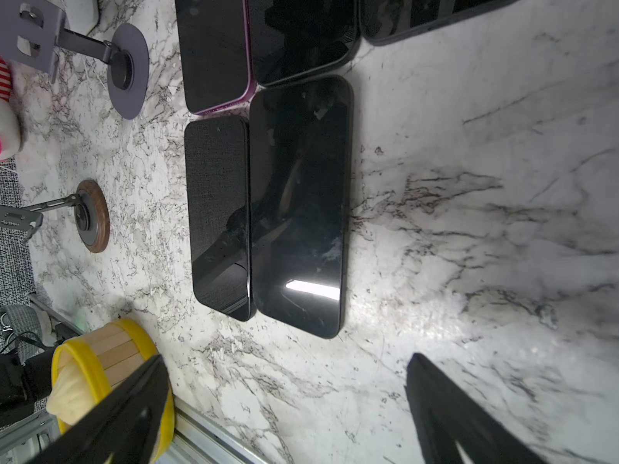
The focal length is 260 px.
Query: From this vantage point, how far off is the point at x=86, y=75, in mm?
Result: 288 mm
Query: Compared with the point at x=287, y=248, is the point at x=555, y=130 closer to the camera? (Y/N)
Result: Y
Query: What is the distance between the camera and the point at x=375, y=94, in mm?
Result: 141 mm
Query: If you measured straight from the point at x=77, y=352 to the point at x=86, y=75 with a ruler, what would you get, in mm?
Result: 303 mm
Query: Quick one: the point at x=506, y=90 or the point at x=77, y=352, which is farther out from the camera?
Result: the point at x=77, y=352
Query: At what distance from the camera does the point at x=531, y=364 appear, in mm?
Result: 128 mm
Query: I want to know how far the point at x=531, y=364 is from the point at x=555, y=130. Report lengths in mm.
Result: 94 mm
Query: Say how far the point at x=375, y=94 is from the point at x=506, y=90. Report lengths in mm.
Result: 55 mm
